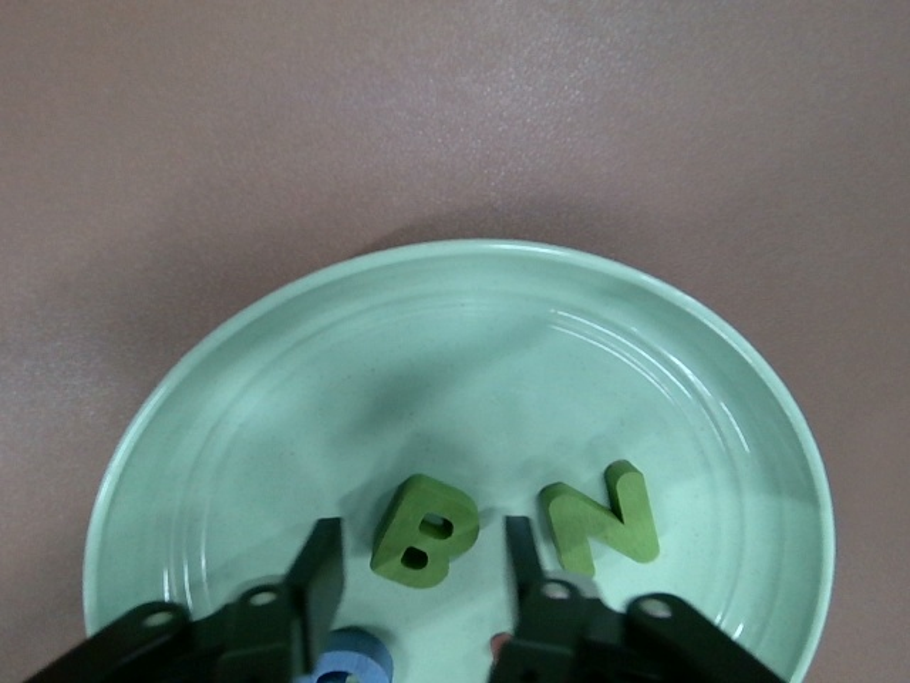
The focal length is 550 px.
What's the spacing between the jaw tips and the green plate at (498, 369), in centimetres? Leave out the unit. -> 5.8
